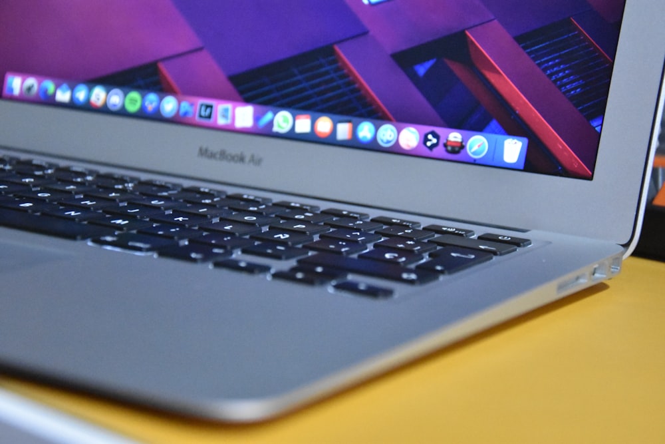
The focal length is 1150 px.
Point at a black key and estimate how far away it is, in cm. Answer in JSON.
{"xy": [371, 267], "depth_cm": 29.8}
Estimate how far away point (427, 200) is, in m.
0.38
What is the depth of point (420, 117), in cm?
38.8
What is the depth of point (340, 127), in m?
0.40
